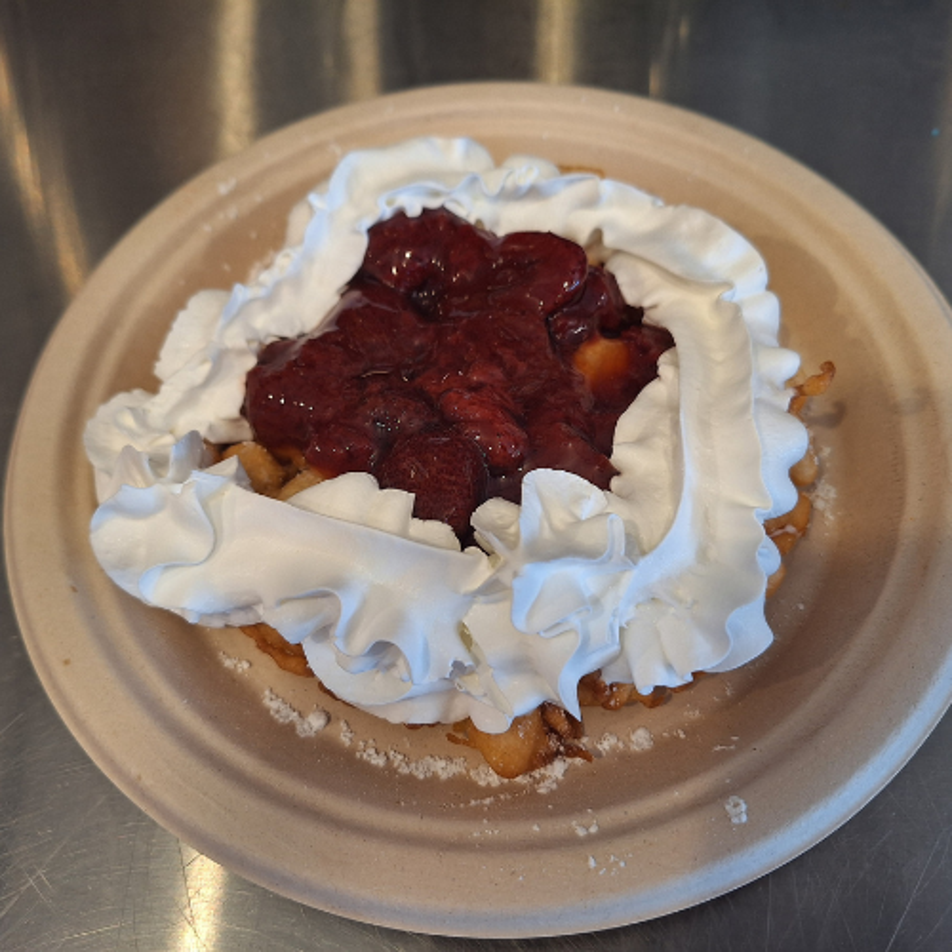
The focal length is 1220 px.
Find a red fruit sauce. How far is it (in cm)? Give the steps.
Pixel: (457, 366)
Endpoints: (244, 408), (667, 332)
Apparent size = √((667 - 244)² + (408 - 332)²) = 430 px
Real size ≈ 10.7 cm
Depth = focal length × real size / apparent size = 1220 × 10.7 / 430 = 30.4 cm
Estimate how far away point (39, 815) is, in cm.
31.4
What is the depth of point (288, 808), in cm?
27.1
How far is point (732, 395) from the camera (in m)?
0.287
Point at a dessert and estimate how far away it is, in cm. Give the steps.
Pixel: (520, 545)
Endpoints: (98, 488), (806, 442)
Apparent size = √((806 - 98)² + (488 - 442)²) = 709 px
Real size ≈ 16.1 cm
Depth = focal length × real size / apparent size = 1220 × 16.1 / 709 = 27.7 cm
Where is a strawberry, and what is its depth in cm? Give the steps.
Pixel: (436, 476)
Endpoints: (393, 448), (480, 501)
Apparent size = √((480 - 393)² + (501 - 448)²) = 102 px
Real size ≈ 2.4 cm
Depth = focal length × real size / apparent size = 1220 × 2.4 / 102 = 28.7 cm
